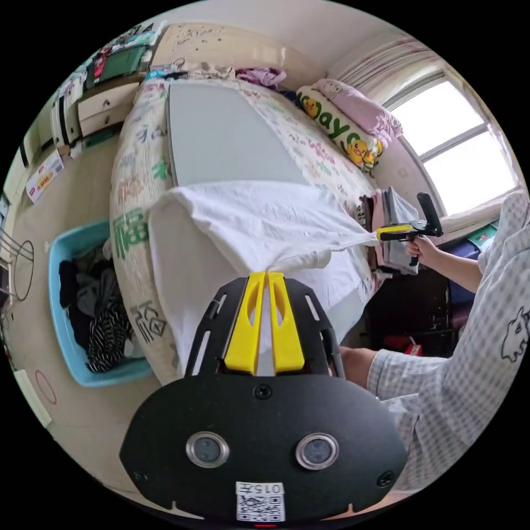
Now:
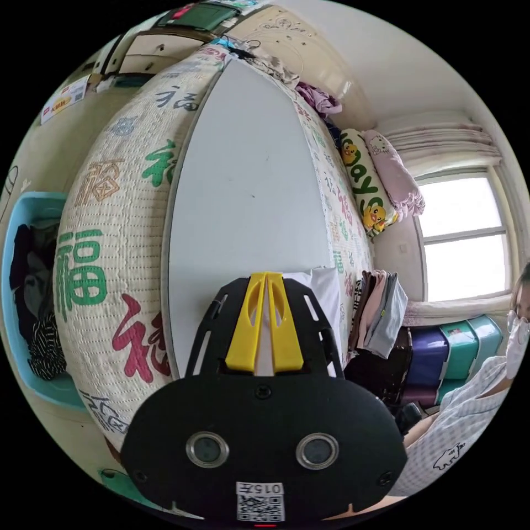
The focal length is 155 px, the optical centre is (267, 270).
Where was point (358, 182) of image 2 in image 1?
[329, 128]
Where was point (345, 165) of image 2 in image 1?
[313, 119]
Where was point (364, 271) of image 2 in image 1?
[360, 197]
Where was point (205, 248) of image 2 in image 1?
[201, 196]
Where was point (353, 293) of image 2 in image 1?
[356, 217]
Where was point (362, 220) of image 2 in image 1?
[350, 159]
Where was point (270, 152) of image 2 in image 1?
[228, 135]
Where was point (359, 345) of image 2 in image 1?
[380, 262]
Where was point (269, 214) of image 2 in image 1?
[239, 170]
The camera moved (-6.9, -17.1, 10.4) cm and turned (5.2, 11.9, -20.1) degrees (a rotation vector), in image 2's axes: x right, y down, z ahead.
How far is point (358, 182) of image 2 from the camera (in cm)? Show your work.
Match in image 1: (329, 128)
Lens distortion: too large to triangulate
Estimated depth ~ 106.9 cm
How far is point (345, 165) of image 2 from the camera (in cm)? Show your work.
Match in image 1: (313, 119)
Lens distortion: too large to triangulate
Estimated depth ~ 114.1 cm
